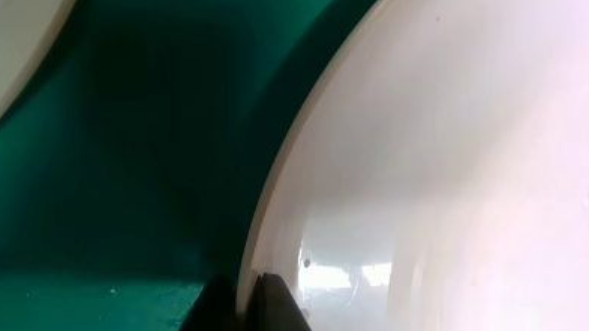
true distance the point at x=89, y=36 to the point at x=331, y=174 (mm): 53
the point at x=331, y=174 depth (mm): 99
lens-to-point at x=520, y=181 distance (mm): 109
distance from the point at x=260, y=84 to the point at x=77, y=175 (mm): 40
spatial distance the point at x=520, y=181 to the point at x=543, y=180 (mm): 5
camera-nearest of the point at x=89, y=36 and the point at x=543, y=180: point at x=89, y=36
